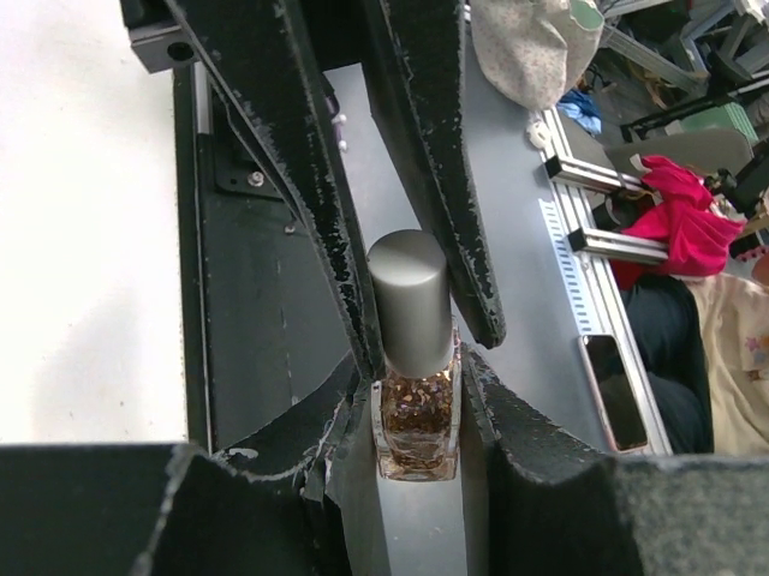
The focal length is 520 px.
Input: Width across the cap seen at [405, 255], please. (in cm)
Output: I'd put it at 1.5 centimetres.
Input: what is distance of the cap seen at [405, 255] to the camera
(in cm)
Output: I'd estimate 10.3 centimetres.
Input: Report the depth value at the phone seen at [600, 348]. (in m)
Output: 0.685 metres, roughly.
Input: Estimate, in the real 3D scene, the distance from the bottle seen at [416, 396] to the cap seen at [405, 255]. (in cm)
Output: I'd say 3.5 centimetres.
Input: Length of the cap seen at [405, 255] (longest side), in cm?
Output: Maybe 3.3 centimetres.
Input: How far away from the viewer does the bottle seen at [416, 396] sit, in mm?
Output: Close to 119 millimetres.
